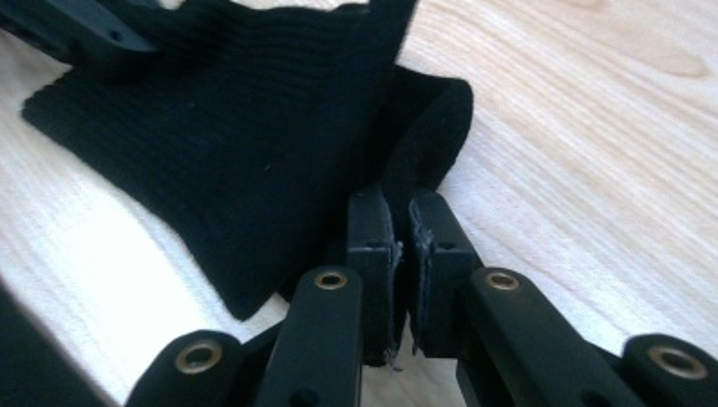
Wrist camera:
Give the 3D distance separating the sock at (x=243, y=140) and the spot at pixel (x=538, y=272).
8.9cm
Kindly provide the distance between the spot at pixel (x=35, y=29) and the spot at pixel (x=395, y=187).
11.5cm
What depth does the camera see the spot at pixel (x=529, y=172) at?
12.3cm
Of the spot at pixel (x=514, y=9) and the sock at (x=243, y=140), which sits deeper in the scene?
the spot at pixel (x=514, y=9)
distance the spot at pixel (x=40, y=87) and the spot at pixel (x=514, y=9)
17.3cm
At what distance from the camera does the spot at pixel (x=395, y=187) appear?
9.6cm
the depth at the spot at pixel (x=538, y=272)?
11.2cm
